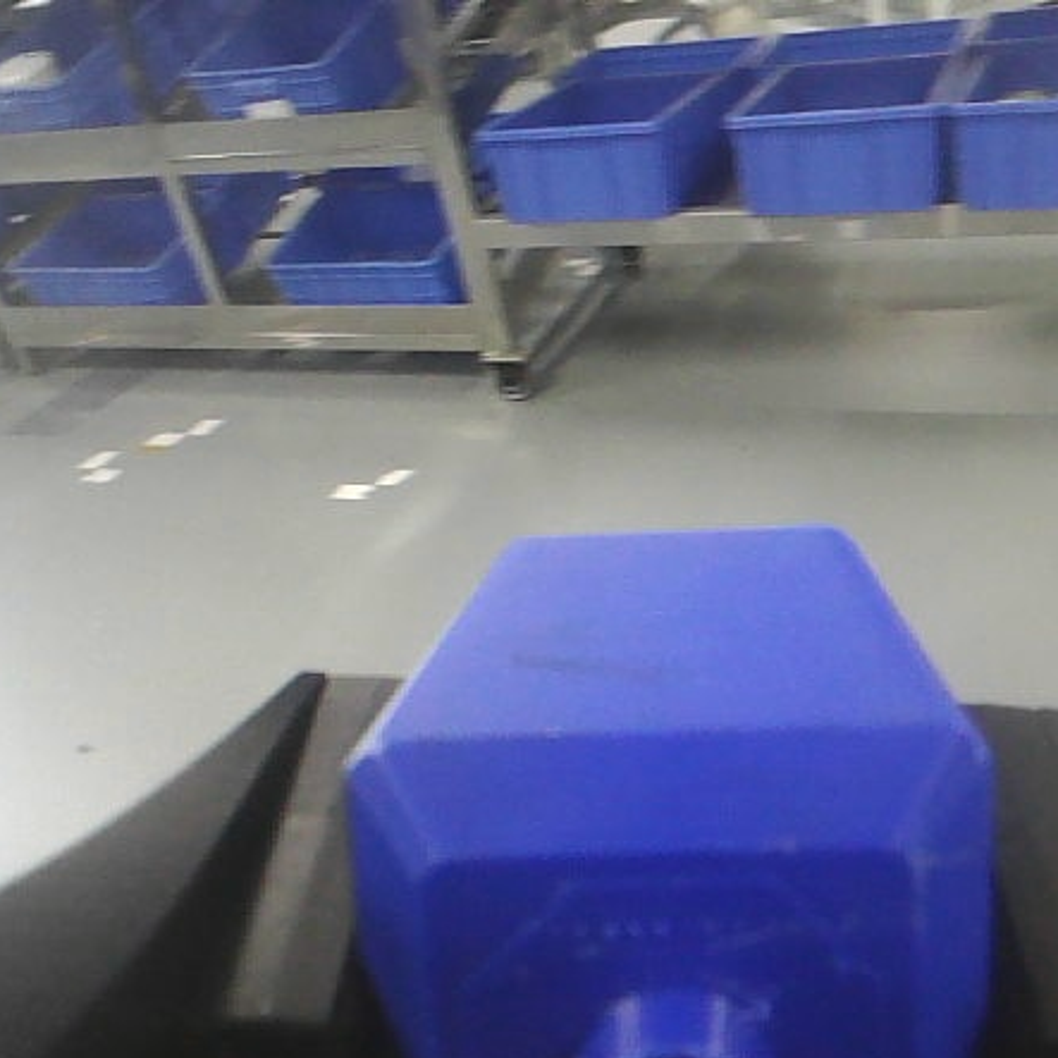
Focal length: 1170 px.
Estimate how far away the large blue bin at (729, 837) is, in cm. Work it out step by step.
Real span ≈ 4.7 cm
Edges: (352, 837), (989, 837)
Apparent span = 989 - 352 = 637 px
Distance from the camera = focal length · real span / apparent span = 1170 · 4.7 / 637 = 8.6 cm
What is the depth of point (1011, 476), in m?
1.91
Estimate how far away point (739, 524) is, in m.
1.92
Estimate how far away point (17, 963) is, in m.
0.07
